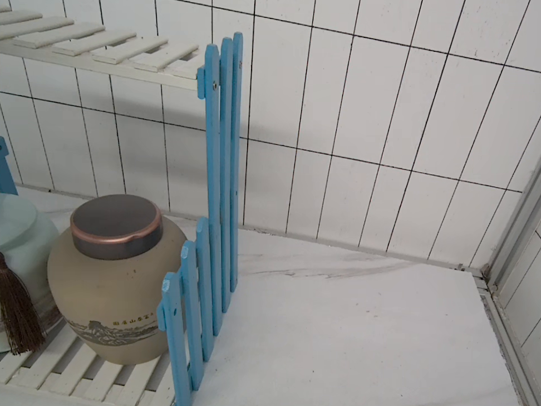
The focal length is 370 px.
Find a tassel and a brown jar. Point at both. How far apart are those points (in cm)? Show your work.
Tassel: at (18, 300), depth ≈ 33.3 cm
Brown jar: at (114, 293), depth ≈ 30.9 cm
Gap across the image ≈ 9.9 cm
Depth gap = 33.3 - 30.9 = 2.4 cm
Total distance = √(gap across the image² + depth gap²) = √(9.9² + 2.4²) = 10.2 cm
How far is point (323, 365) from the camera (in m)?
0.440
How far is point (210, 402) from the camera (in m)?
0.383
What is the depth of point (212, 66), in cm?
28.6
